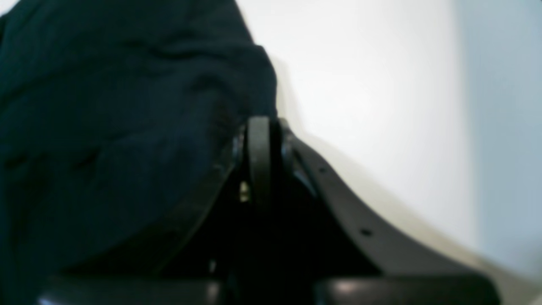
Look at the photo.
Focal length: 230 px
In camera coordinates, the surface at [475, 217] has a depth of 10.0 centimetres.
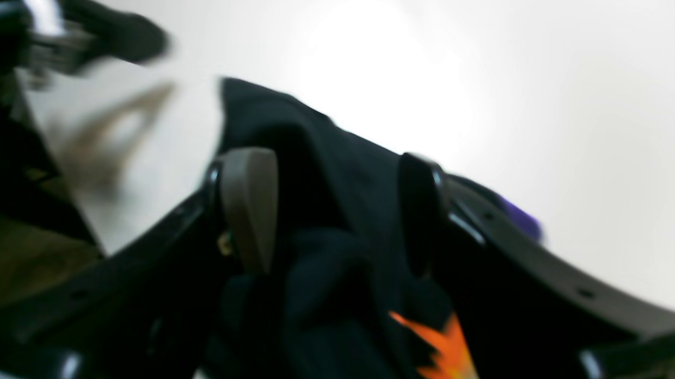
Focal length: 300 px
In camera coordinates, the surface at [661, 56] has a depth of 23.4 centimetres.
